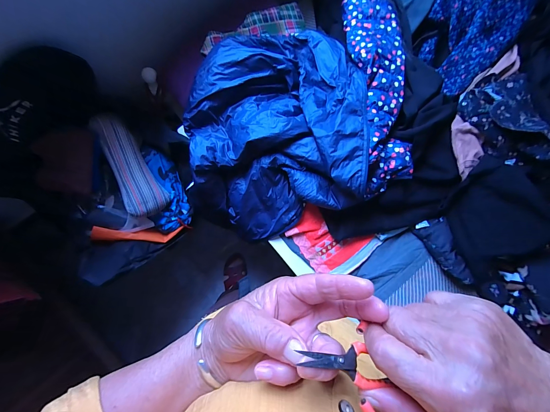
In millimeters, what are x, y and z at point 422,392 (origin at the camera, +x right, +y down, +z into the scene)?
(79, 100, 140)

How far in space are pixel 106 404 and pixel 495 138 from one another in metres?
0.886

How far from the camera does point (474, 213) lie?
2.172 ft

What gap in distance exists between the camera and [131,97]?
0.779 metres

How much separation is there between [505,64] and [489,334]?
0.865 metres

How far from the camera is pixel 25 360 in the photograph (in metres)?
0.665

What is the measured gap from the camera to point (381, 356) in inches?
6.22

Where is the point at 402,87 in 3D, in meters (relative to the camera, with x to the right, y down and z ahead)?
(0.310, -0.290, 0.642)

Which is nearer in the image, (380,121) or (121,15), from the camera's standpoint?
(380,121)

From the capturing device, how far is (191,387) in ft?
0.731

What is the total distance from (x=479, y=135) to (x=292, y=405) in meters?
0.800

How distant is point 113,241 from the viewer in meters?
0.755

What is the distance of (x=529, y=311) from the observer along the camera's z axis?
0.695 meters

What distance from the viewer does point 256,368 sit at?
0.182 meters

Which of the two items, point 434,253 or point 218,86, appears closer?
point 218,86

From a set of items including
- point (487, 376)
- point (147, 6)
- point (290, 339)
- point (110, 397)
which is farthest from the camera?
point (147, 6)

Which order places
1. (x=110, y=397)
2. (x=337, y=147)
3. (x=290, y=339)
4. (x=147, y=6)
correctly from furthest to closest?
(x=147, y=6) → (x=337, y=147) → (x=110, y=397) → (x=290, y=339)

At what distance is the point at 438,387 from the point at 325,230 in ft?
1.966

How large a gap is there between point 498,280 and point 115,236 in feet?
3.487

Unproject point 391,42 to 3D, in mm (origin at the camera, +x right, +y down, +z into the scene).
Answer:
(289, -407, 652)

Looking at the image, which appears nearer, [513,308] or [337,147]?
[337,147]

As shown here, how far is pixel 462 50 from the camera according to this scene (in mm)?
698

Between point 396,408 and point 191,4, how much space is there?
1034 mm
